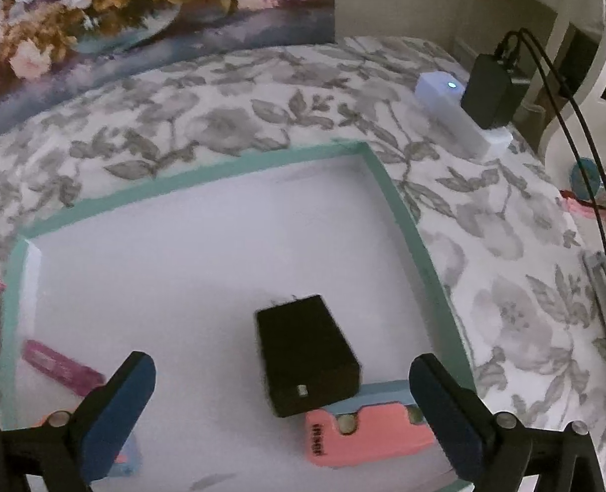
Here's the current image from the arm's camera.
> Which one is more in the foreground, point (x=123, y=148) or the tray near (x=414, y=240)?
tray near (x=414, y=240)
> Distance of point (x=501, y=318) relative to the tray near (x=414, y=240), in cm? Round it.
9
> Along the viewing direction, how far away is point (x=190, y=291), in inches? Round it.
7
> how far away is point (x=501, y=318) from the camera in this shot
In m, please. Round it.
0.18
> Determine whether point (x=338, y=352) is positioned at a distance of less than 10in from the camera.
yep
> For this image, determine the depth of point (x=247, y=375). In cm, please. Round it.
16
